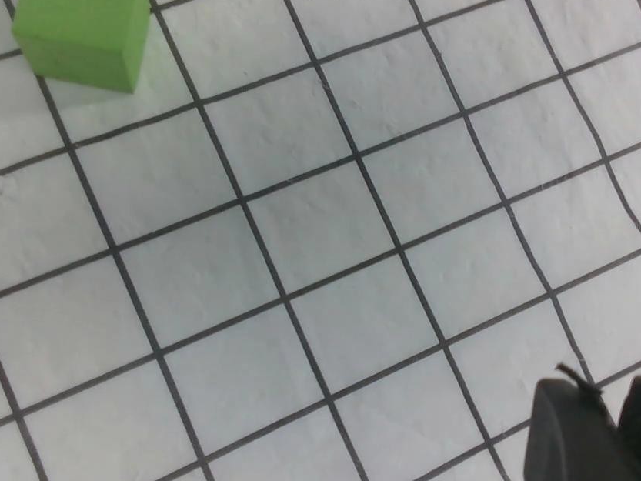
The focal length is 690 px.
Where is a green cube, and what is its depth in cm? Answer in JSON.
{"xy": [83, 7], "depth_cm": 21.6}
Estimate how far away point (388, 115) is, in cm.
26.3
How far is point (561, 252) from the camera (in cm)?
26.7
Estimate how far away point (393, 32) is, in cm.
26.9
